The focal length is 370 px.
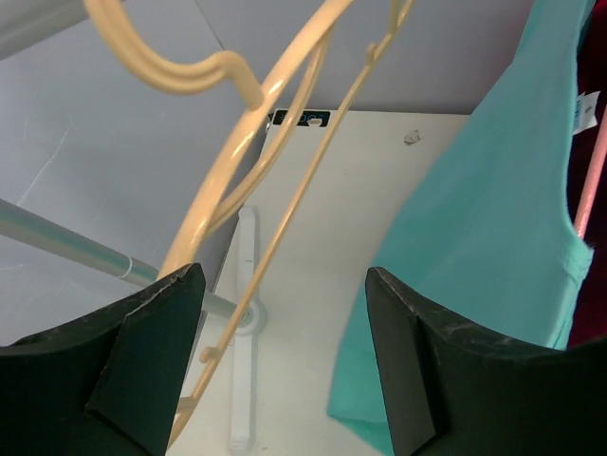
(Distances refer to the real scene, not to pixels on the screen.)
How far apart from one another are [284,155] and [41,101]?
1.293 feet

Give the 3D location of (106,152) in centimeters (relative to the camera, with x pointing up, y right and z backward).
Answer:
(9.1, -21.9, -42.7)

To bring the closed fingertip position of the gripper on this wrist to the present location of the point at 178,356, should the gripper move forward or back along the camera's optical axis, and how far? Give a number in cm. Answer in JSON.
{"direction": "back", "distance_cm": 2.6}

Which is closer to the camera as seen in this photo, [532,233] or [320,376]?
[532,233]

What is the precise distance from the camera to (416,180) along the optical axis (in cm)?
58.6

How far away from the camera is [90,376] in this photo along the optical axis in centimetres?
7.2

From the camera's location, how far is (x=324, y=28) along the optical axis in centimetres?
17.9

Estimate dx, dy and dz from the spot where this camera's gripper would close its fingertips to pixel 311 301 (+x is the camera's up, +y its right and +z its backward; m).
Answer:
(-0.089, 0.028, -0.415)

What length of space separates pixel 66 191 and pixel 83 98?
10.0 centimetres

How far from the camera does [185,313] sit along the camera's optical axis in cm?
13.0

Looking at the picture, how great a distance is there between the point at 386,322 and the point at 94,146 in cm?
40.9

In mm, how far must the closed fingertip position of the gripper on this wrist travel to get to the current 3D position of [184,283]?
39

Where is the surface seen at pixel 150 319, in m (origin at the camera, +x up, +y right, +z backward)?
(-0.024, -0.039, -0.100)

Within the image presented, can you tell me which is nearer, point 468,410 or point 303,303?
point 468,410

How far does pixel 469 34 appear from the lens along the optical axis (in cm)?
47.6

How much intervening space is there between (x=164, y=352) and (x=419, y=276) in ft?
1.046

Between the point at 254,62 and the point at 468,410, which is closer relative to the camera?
the point at 468,410

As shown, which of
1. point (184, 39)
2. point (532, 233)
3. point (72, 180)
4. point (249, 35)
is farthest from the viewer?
point (249, 35)

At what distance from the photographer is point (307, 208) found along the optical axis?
0.623 meters

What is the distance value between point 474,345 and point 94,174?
443 mm

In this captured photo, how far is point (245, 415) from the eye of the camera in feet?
1.704

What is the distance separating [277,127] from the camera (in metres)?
0.710

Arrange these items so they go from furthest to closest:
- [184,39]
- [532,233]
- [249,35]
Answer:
[249,35], [184,39], [532,233]

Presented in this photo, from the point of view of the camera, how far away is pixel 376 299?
0.424ft

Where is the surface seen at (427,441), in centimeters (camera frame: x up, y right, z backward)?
(-4.6, 2.8, -8.0)

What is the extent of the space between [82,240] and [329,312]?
1.192ft

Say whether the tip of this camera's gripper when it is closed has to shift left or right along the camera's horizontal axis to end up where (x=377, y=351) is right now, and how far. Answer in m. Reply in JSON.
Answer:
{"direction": "right", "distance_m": 0.034}
